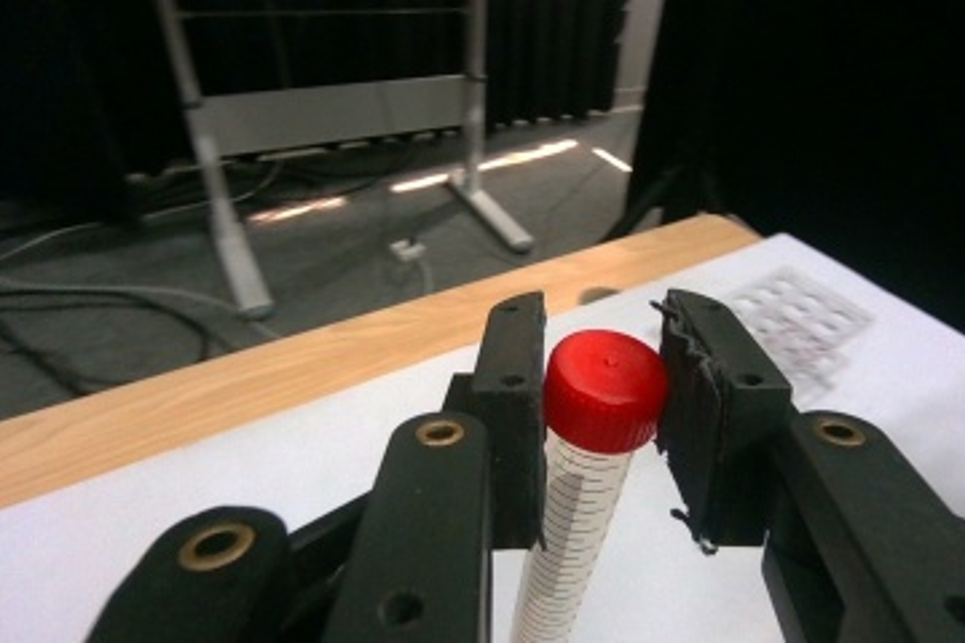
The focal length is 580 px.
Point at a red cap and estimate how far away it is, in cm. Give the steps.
Location: (607, 379)
Endpoints: (593, 451), (617, 333)
Size in pixels = sqrt((617 - 593)^2 + (451 - 333)^2) = 120 px
Physical size: about 2.1 cm
Distance = focal length * physical size / size in pixels = 580 * 2.1 / 120 = 10.2 cm
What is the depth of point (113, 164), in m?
1.310
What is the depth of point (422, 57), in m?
2.047
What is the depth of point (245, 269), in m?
1.489
